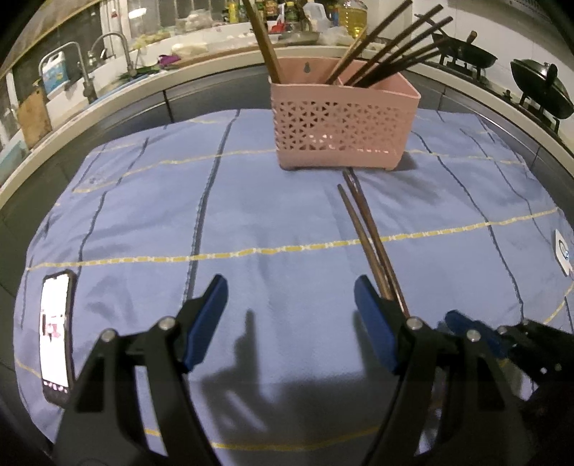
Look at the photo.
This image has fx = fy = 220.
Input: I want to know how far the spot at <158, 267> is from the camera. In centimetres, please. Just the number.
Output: 17.1
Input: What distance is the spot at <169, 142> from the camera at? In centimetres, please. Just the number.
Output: 31.3
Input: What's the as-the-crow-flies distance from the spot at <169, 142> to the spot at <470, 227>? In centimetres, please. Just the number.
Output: 45.1
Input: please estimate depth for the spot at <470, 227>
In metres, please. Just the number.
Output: 0.193
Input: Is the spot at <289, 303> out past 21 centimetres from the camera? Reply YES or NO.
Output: NO.
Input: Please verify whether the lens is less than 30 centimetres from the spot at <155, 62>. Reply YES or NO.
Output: NO.
